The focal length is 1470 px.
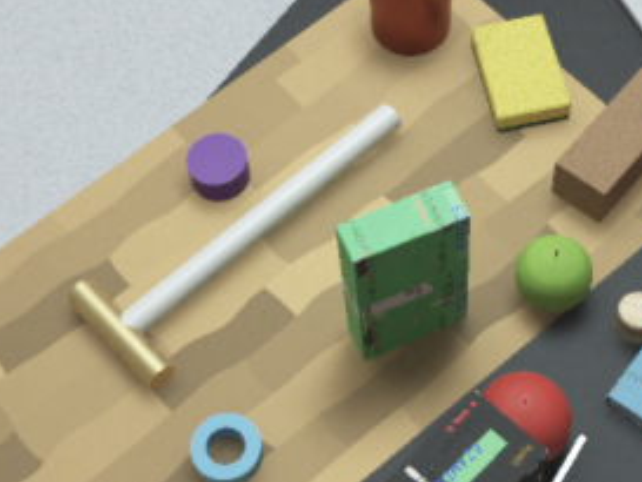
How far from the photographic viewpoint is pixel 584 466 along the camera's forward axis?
1.14m

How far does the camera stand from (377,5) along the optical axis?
130.9 centimetres

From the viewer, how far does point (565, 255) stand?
117.1cm

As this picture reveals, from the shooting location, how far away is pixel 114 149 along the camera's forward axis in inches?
85.49

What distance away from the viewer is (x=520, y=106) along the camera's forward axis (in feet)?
4.21

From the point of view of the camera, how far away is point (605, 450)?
1149mm

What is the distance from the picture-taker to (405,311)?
1154 millimetres

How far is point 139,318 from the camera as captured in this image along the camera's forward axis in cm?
120.9
